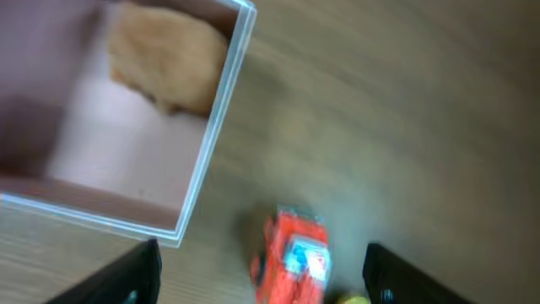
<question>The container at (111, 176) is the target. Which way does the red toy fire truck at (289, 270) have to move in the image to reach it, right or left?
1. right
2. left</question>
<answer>2.</answer>
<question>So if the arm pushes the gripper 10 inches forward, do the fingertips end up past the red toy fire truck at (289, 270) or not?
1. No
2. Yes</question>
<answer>2.</answer>
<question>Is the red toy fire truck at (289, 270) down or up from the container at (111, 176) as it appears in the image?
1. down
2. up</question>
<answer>1.</answer>
